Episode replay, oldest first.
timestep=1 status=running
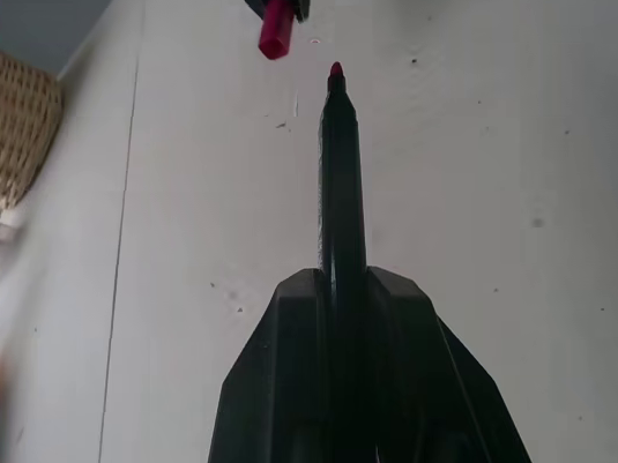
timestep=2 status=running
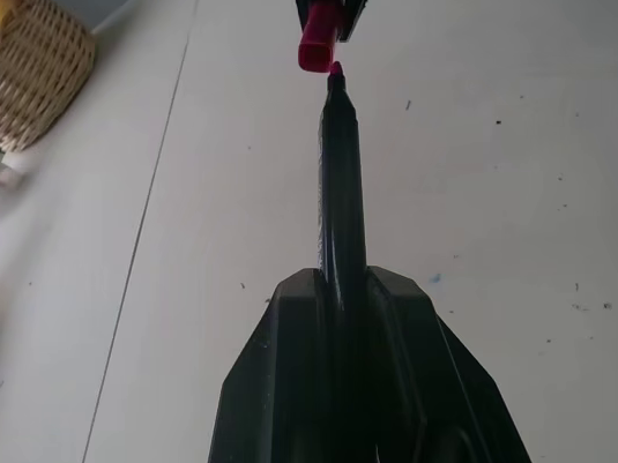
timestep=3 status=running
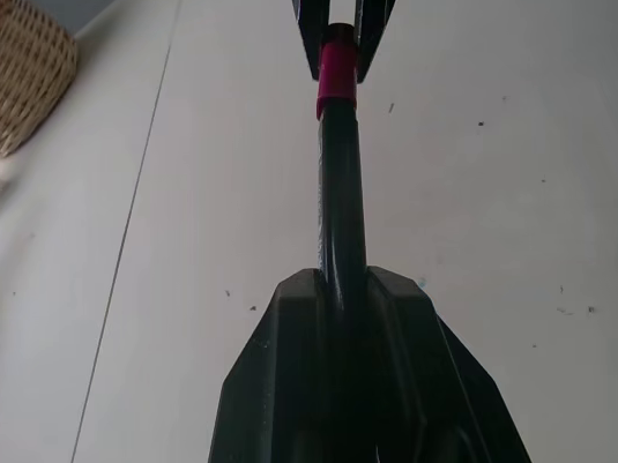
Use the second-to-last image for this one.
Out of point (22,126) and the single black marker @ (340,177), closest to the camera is the single black marker @ (340,177).
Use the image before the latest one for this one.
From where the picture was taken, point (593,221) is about 13.8 cm away.
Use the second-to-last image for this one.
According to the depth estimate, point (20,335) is 30.9 cm from the camera.
